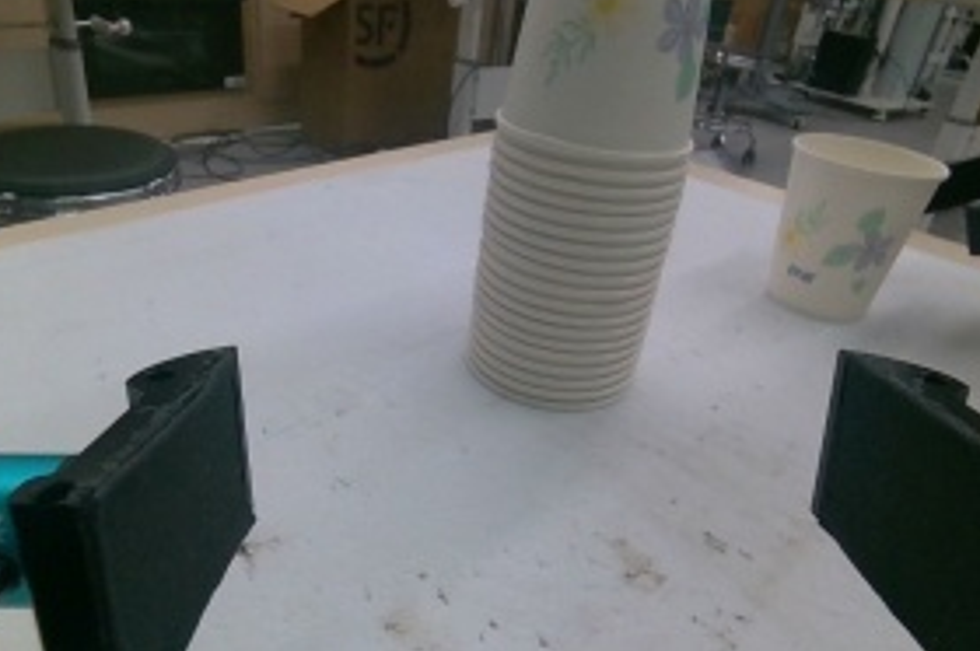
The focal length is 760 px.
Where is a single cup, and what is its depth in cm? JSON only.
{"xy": [852, 225], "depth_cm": 36.5}
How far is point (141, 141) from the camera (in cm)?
119.0
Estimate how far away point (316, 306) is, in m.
0.352
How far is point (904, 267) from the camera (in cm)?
49.0
